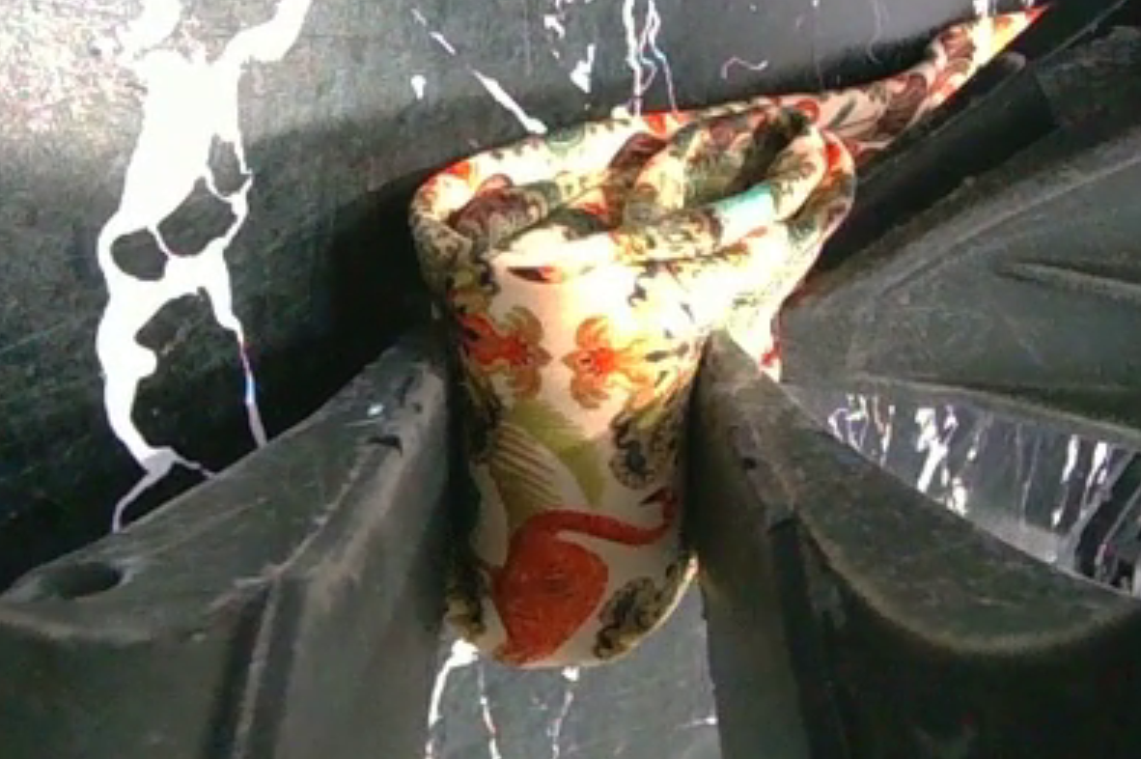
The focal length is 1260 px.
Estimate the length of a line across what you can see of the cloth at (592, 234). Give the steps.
Real size ≈ 4.1 cm
Edge pixels: (470, 160), (772, 343)
Apparent size = √((772 − 470)² + (343 − 160)²) = 353 px
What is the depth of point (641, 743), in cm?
22.0
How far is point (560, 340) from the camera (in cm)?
11.9
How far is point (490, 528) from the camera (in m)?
0.129
